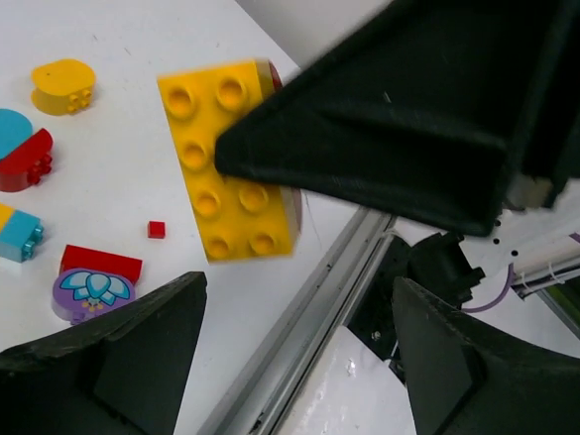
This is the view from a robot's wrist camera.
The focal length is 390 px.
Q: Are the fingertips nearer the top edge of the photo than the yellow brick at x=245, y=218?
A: No.
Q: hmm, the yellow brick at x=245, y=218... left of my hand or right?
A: Left.
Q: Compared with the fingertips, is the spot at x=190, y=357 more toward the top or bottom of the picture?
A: Bottom.
